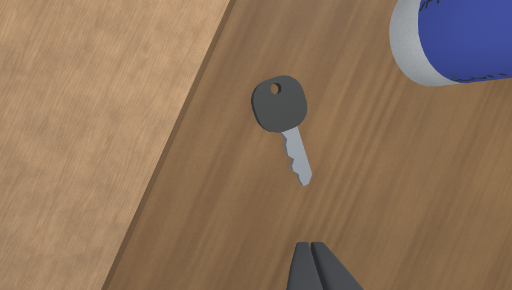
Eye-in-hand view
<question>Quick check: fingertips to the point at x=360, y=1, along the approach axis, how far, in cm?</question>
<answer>1.8</answer>
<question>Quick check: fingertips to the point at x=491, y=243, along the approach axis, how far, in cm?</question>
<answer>2.3</answer>
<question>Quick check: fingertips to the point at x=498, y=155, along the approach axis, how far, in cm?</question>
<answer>2.8</answer>
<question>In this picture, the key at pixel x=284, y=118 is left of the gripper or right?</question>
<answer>left</answer>
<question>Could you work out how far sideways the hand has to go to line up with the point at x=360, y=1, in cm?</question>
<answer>1.9 right</answer>
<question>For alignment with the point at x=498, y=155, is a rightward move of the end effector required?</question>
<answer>Yes</answer>
